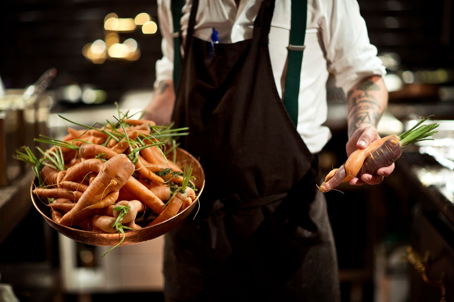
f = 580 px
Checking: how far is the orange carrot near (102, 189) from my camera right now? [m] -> Around 1.087 m.
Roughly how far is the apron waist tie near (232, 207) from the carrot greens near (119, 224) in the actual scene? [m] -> Around 0.355 m.
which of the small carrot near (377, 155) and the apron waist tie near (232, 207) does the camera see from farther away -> The apron waist tie.
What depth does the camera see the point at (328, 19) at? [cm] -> Around 128.0 cm.
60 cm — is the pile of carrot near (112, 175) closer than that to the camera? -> No.
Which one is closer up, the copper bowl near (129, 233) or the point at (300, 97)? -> The copper bowl near (129, 233).
